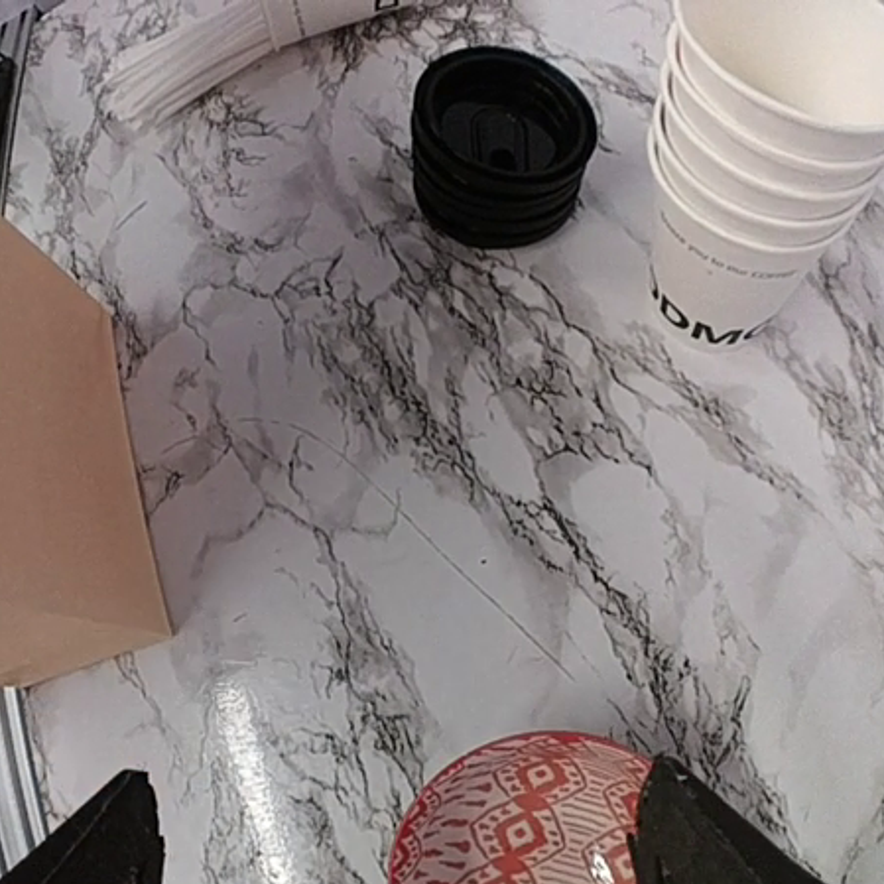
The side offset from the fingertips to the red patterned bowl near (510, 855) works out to 2.0 inches right.
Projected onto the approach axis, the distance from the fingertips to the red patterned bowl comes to 3.7 inches.
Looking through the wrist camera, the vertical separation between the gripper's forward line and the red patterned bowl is 6.8 inches down.
